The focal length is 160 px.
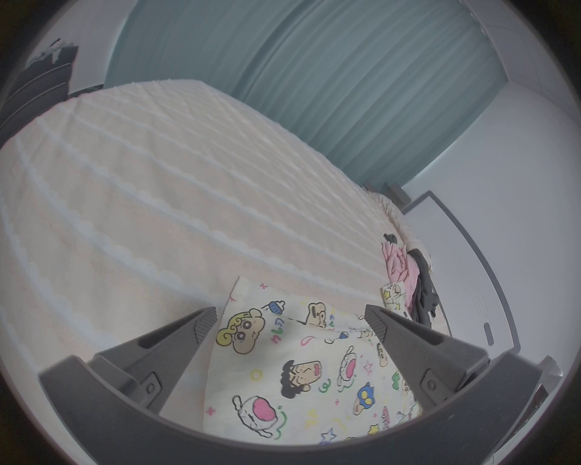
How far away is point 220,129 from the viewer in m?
0.379

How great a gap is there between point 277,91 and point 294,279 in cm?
128.4

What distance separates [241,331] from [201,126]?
458 mm

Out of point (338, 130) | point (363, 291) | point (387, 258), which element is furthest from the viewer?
point (338, 130)

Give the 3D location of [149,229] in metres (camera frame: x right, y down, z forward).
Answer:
(-0.158, -0.003, 0.141)

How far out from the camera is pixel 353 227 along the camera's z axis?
1.669 feet

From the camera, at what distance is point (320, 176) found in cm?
62.8

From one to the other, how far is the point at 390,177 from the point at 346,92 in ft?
3.161

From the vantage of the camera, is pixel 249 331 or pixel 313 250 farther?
pixel 313 250

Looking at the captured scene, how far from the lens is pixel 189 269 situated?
0.149m

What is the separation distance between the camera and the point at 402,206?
134.7cm

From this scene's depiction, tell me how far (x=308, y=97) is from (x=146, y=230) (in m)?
1.302

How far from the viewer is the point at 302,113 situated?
3.348 ft

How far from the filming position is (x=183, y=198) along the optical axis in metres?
0.192

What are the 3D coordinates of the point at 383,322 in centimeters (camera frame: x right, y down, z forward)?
(4.9, 4.7, 6.7)

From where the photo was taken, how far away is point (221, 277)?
0.545 feet

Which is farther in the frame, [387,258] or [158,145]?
[387,258]

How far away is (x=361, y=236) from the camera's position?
50.8 cm

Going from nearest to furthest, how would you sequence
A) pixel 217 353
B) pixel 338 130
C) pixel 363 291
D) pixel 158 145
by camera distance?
pixel 217 353, pixel 158 145, pixel 363 291, pixel 338 130

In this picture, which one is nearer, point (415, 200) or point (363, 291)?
point (363, 291)

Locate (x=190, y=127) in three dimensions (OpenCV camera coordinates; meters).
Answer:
(-0.240, -0.252, 0.298)

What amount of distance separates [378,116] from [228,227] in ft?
4.761

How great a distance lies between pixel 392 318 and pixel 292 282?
0.170 metres
